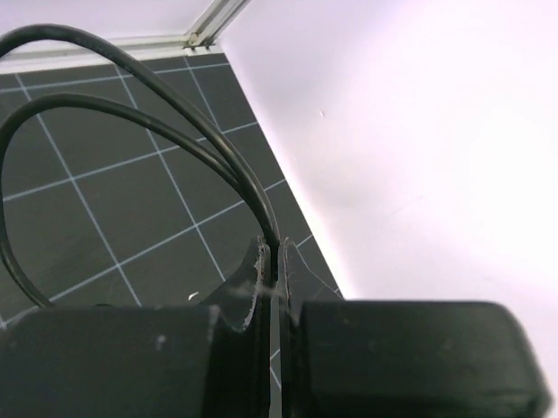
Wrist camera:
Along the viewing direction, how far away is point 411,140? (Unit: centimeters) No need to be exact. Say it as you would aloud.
Forty-five centimetres

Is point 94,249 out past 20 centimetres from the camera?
Yes

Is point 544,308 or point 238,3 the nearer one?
Point 544,308

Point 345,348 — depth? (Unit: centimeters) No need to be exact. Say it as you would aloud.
Three centimetres

